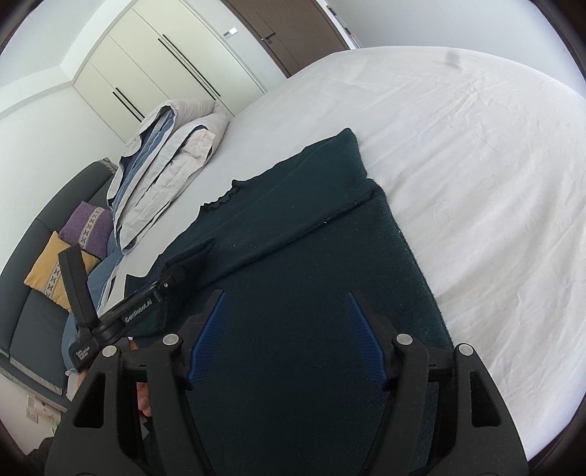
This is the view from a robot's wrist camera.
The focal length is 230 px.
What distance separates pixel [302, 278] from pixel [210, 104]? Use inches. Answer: 65.8 inches.
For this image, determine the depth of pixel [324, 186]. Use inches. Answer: 11.3 inches.
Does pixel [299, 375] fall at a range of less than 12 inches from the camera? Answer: Yes.
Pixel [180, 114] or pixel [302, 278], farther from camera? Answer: Pixel [180, 114].
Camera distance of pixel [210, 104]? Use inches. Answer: 54.9 inches.
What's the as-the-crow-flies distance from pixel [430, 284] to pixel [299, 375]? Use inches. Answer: 4.8 inches.
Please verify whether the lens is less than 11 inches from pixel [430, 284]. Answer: Yes.
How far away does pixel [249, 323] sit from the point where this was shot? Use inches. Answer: 8.8 inches.
